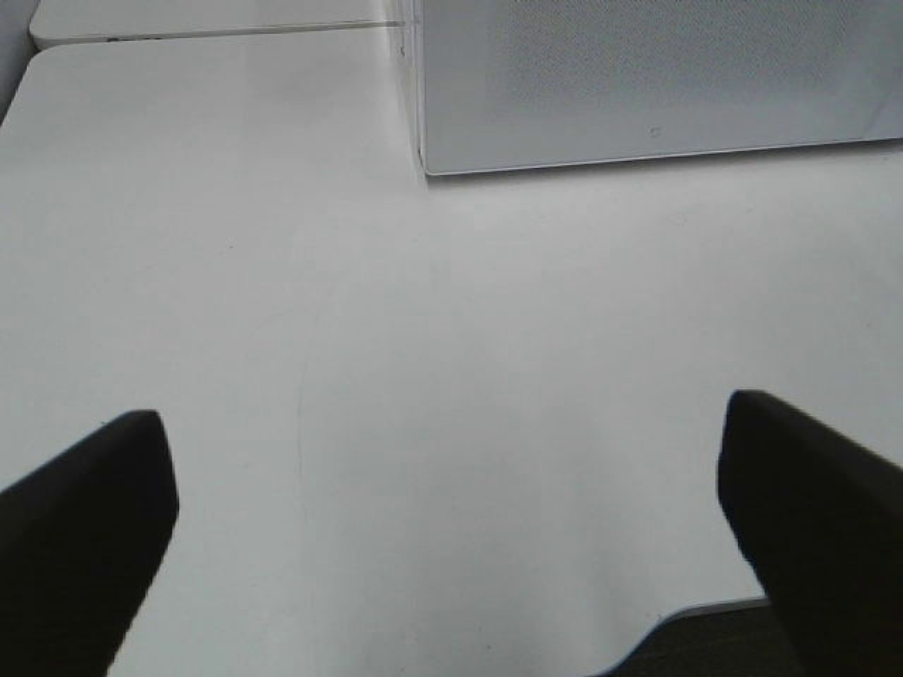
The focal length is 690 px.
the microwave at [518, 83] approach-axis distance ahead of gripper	393mm
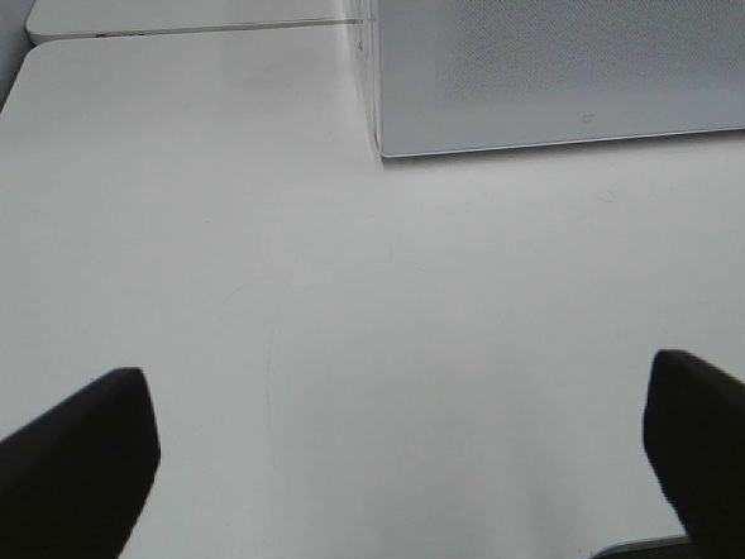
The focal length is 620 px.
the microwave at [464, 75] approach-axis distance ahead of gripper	393mm
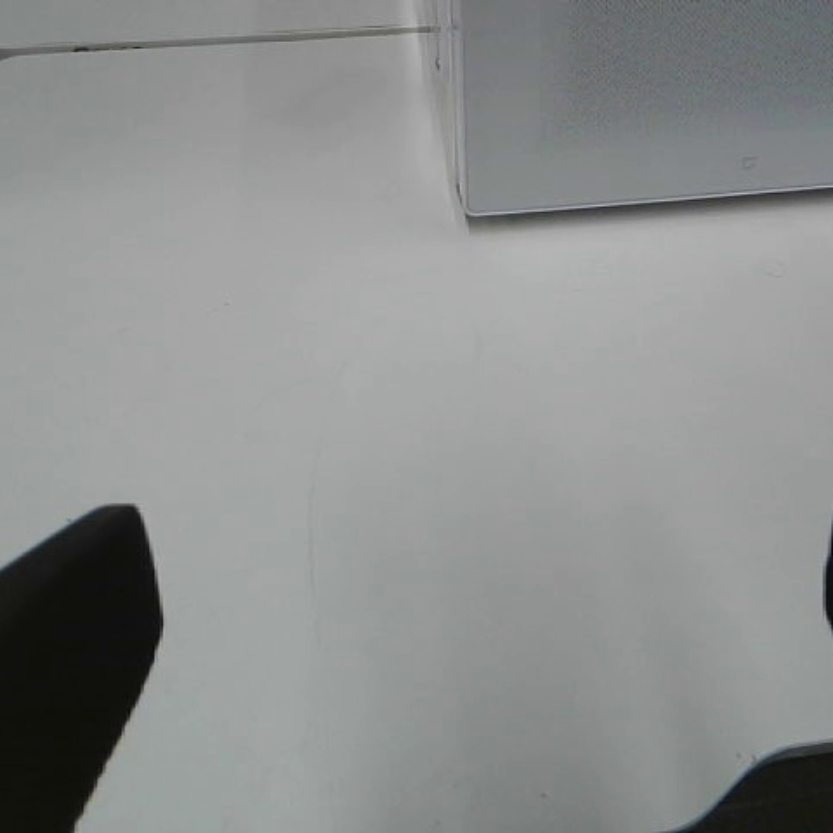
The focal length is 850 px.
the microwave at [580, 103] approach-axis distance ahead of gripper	398mm
